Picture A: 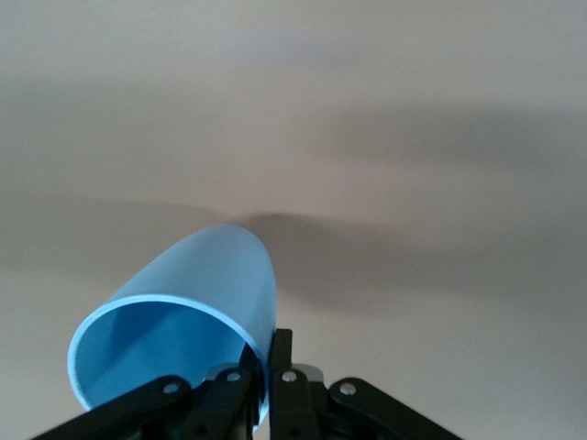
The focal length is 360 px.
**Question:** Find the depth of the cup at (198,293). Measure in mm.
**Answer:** 123 mm or so.

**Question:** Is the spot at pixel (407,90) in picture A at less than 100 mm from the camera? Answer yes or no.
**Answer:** no

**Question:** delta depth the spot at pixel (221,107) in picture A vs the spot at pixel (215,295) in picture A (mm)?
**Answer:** The gap is 99 mm.

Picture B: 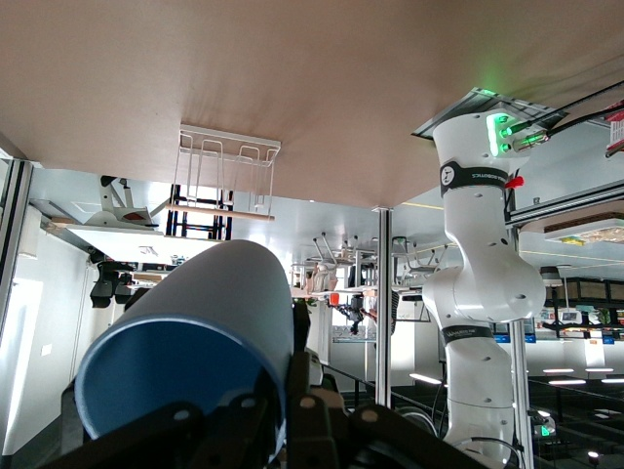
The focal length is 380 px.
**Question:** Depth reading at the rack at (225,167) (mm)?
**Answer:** Somewhere near 1041 mm.

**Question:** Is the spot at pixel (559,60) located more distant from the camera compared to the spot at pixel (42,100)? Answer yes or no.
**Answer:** no

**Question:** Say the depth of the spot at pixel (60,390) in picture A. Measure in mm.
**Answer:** 369 mm or so.

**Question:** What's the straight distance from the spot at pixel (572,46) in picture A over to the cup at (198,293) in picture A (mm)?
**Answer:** Roughly 230 mm.

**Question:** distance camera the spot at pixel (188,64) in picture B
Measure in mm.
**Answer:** It's 621 mm away.

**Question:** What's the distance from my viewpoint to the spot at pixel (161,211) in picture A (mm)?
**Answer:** Roughly 262 mm from the viewpoint.

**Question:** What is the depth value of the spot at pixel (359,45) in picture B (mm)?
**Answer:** I'd estimate 561 mm.

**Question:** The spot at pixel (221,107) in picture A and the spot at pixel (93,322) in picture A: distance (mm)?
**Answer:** I get 147 mm.

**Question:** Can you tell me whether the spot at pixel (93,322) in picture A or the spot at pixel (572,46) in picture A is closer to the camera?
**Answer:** Closer: the spot at pixel (93,322) in picture A

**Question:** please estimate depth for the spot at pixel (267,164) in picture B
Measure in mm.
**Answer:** It's about 990 mm away.

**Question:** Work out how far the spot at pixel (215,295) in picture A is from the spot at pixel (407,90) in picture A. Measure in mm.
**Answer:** It comes to 164 mm.

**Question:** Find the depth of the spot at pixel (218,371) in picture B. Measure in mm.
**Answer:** Roughly 192 mm from the viewpoint.

